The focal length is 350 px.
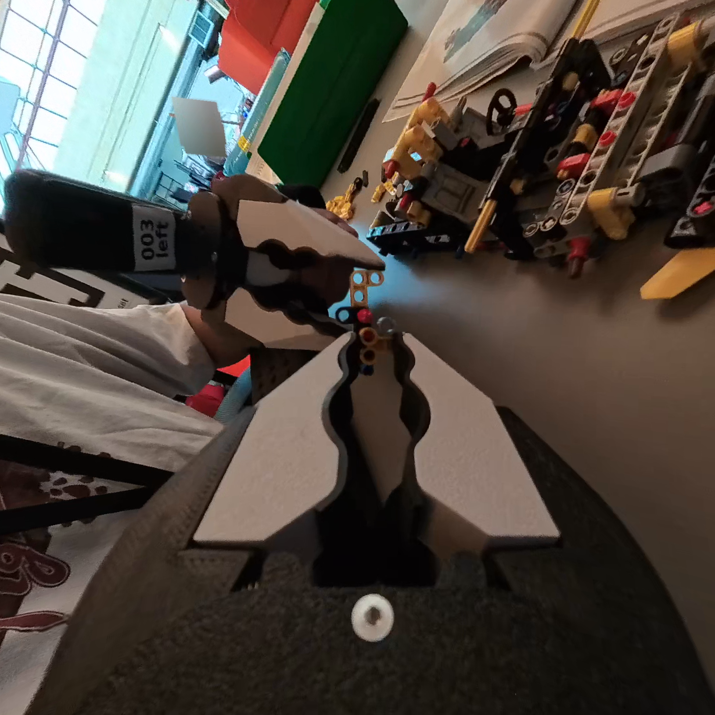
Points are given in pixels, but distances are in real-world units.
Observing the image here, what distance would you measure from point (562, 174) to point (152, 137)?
660.1cm

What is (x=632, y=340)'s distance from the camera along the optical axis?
0.400 ft

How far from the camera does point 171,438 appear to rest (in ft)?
1.061

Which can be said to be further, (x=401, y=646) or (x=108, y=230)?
(x=108, y=230)

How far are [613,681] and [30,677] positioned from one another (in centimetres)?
28.4

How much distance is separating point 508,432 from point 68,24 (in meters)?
7.044

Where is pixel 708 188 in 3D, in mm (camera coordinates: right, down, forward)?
(106, -50, 103)

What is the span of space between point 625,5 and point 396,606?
0.289 meters

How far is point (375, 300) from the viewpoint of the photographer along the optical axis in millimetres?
294

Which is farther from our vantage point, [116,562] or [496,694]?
[116,562]

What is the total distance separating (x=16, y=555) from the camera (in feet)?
0.752

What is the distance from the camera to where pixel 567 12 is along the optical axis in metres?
0.218

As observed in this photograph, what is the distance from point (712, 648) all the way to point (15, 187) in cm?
30.3

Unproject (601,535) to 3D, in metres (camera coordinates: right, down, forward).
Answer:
(0.044, 0.033, 0.059)

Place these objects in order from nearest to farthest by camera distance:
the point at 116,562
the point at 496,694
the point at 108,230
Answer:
1. the point at 496,694
2. the point at 116,562
3. the point at 108,230

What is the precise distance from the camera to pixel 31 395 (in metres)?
0.298

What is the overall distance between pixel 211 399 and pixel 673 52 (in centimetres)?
85.6

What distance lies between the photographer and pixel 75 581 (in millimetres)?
233

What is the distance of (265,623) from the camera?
0.158ft

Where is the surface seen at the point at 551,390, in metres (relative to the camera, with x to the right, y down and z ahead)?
(0.080, 0.014, 0.139)

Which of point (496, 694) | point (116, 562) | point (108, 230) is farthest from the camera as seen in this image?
point (108, 230)

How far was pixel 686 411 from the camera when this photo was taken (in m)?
0.101
